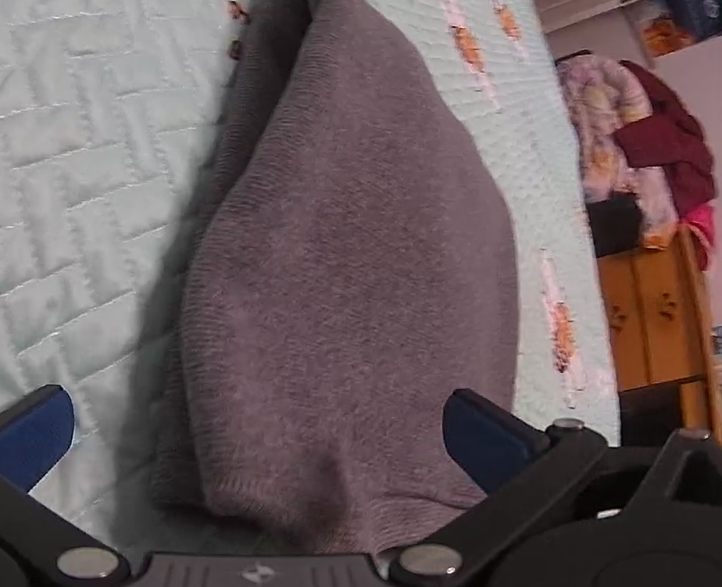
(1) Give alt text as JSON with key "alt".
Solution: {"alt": "A gripper above a grey knit garment lying on a pale mint quilted bedspread"}
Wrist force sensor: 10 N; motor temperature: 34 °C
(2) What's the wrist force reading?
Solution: 10 N
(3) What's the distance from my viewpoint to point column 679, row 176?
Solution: 153.1 centimeters
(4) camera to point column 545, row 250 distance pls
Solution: 62.8 centimeters
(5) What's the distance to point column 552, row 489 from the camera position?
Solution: 8.1 centimeters
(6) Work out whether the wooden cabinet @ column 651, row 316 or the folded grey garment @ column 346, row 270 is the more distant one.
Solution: The wooden cabinet
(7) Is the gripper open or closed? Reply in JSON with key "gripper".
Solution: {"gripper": "open"}
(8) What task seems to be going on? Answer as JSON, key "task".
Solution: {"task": "folding or picking up a garment on a bed"}
